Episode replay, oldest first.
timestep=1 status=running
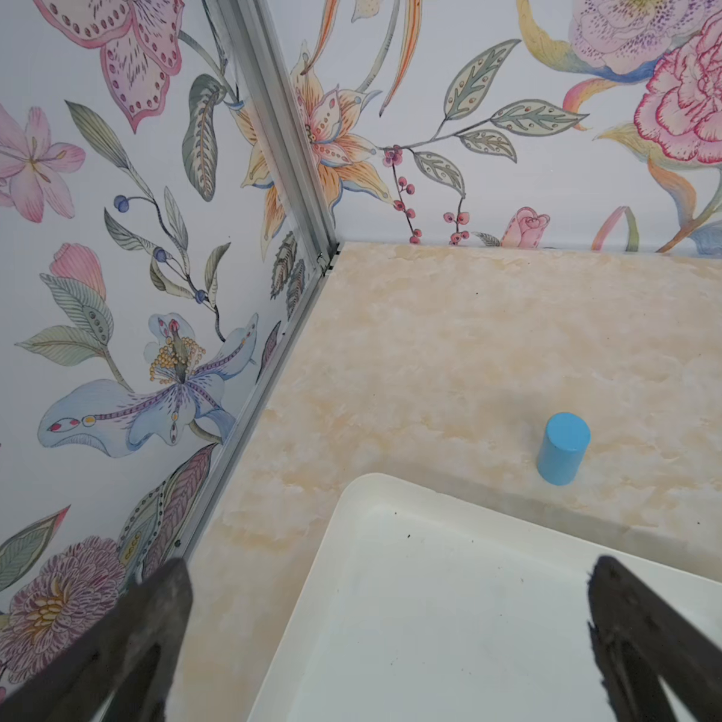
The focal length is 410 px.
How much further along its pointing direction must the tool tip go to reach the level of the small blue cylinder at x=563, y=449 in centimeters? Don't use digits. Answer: sixteen centimetres
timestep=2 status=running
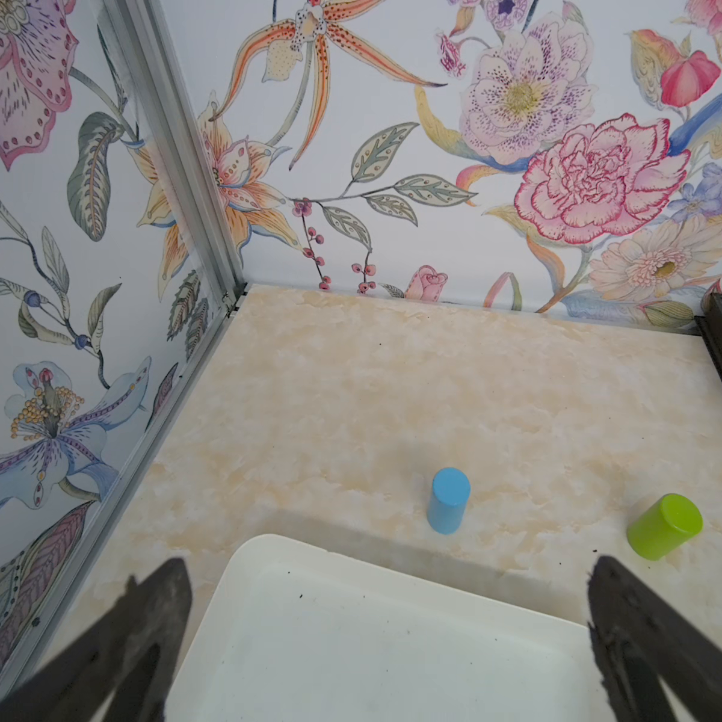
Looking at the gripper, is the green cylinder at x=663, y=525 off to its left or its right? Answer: right
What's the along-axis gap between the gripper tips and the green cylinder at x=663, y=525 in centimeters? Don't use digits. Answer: fifteen centimetres
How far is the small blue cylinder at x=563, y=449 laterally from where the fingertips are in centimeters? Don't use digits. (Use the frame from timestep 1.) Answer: right: twelve centimetres
